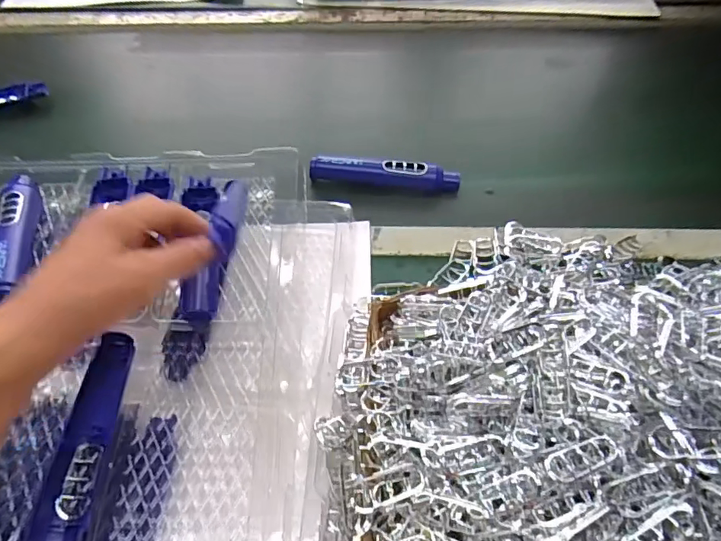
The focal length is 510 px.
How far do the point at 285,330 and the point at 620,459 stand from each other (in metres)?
0.29

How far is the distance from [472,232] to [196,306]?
288 millimetres

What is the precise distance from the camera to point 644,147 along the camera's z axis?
717 mm

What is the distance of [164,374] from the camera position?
0.43 metres

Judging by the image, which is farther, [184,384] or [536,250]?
[536,250]

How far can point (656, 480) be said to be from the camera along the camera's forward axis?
13.65 inches

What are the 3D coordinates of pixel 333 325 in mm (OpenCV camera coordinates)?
(-24, 50, 455)

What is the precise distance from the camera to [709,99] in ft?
2.14

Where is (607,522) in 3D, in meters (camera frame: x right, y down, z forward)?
(0.165, 0.169, 0.340)

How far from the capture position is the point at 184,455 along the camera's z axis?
39.2 cm

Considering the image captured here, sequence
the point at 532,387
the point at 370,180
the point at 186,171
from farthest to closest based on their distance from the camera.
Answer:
the point at 370,180 > the point at 186,171 > the point at 532,387

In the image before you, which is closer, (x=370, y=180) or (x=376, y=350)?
(x=376, y=350)

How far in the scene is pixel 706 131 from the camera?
2.166ft

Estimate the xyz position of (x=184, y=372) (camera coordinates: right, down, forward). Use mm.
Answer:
(-150, 87, 431)

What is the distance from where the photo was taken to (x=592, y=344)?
1.310 ft

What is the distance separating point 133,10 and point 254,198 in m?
0.52

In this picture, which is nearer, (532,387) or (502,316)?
(532,387)

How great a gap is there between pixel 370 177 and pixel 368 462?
32.9 cm

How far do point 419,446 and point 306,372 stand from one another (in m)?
0.13

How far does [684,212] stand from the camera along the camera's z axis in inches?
27.10

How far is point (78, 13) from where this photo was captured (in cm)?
82.8

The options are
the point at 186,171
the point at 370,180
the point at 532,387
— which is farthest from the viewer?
the point at 370,180

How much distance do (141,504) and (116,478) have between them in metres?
0.03
